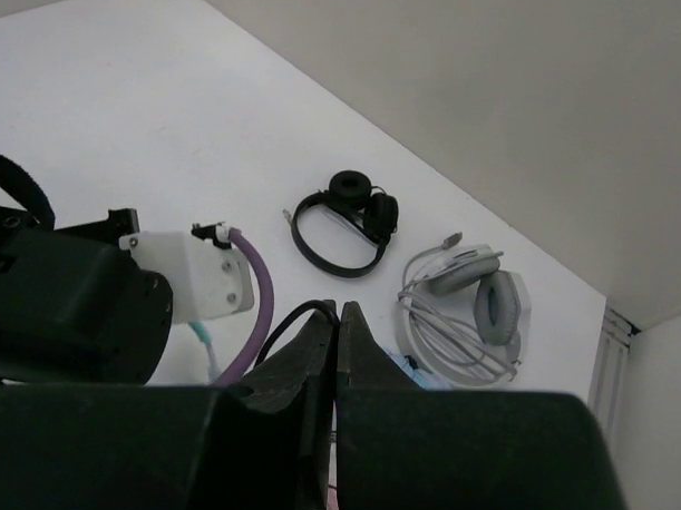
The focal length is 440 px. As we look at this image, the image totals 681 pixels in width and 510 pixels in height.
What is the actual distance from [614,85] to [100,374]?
0.69 metres

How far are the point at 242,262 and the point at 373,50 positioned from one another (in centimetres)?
59.9

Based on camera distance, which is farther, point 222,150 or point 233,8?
point 233,8

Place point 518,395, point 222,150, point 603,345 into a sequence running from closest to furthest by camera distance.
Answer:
point 518,395, point 222,150, point 603,345

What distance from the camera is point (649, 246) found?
70.8cm

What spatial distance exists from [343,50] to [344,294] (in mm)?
452

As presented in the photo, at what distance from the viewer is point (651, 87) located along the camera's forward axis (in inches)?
22.17

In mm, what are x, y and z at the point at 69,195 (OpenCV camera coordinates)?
(-349, -77, 571)

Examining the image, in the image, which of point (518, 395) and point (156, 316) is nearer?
point (518, 395)

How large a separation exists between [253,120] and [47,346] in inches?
25.25

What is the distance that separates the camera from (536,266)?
2.626 feet

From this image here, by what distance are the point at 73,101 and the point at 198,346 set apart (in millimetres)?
420

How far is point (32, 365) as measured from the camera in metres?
0.18

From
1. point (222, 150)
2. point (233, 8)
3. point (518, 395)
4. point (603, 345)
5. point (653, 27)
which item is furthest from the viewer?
point (233, 8)

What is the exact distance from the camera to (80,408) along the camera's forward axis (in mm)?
33

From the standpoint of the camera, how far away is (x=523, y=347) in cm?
60.8

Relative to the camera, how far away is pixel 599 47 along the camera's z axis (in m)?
0.57

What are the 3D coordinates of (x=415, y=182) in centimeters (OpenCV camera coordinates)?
(13.9, -13.5, 80.9)

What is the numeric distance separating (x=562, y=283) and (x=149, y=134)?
2.469ft

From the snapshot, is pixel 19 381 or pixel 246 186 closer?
pixel 19 381

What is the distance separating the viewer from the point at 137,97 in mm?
694

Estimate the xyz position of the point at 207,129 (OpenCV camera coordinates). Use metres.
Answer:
(-0.213, -0.201, 0.708)

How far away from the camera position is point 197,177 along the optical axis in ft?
2.14
